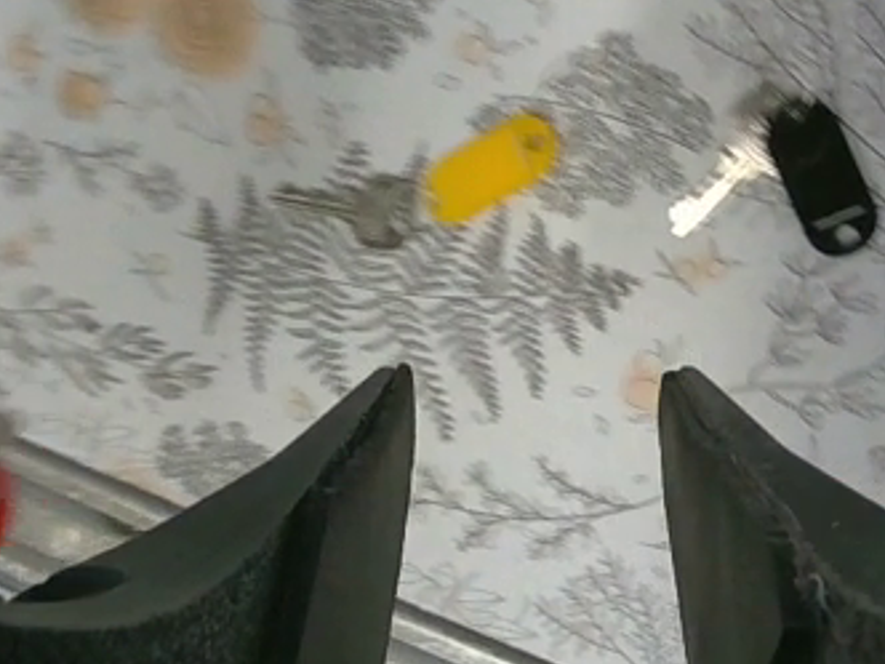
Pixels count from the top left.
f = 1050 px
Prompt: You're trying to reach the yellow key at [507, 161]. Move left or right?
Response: left

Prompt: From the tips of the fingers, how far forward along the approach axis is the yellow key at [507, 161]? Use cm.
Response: approximately 15.3 cm

